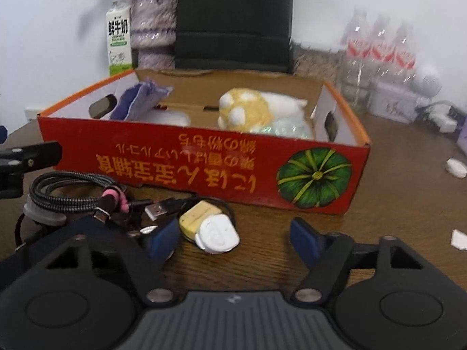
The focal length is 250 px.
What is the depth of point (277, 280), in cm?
15.5
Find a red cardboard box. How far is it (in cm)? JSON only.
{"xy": [315, 176], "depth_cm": 19.2}
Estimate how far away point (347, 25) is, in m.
0.500
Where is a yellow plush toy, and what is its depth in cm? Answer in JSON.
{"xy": [247, 110], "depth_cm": 27.5}
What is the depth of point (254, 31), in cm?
47.5
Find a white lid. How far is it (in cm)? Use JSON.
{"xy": [218, 237], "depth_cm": 17.1}
